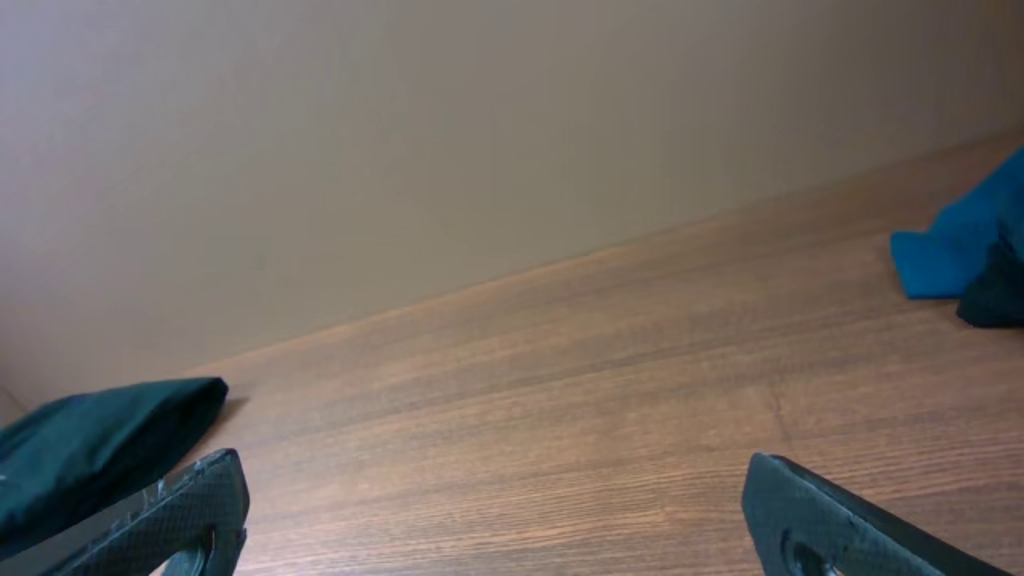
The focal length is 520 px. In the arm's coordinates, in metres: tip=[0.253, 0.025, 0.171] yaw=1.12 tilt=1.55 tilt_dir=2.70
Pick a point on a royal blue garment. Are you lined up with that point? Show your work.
Royal blue garment: pixel (940, 255)
Going straight down, the gripper lands: below the picture
Gap right in the picture ~ 0.269 m
Gap up in the picture ~ 0.278 m
Picture right, in the arm's axes = (cos(yaw), sin(yaw)) = (cos(1.12), sin(1.12)) = (0.436, 0.900)
Picture up, in the arm's axes = (-sin(yaw), cos(yaw)) = (-0.900, 0.436)
Move = gap right * picture right + gap up * picture up = 0.269 * (0.436, 0.900) + 0.278 * (-0.900, 0.436) = (-0.133, 0.363) m
New position = tip + move = (0.253, 0.025) + (-0.133, 0.363) = (0.120, 0.388) m
Distance to move = sqrt((-0.133)**2 + 0.363**2) = 0.387 m
Lined up (within 0.02 m)? 0.387 >= 0.02, so no
